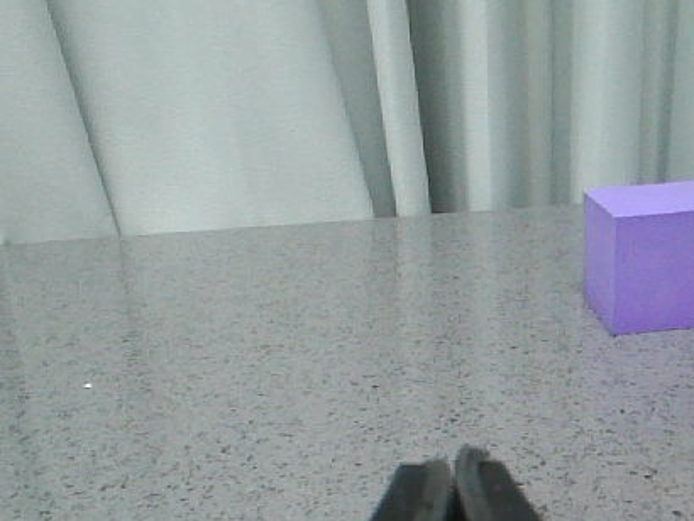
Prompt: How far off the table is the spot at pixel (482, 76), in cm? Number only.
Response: 10.0

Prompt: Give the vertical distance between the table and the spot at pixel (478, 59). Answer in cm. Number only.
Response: 11.2

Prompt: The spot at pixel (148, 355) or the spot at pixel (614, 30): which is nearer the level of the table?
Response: spot at pixel (148, 355)

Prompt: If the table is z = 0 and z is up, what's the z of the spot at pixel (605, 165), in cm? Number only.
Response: 2.6

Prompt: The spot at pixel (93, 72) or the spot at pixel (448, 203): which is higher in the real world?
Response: spot at pixel (93, 72)

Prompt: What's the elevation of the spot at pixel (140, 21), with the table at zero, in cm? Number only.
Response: 15.3

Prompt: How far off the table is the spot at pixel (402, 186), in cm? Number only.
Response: 2.2

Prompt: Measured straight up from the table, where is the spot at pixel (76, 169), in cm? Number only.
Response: 5.4

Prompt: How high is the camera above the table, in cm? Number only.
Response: 16.0

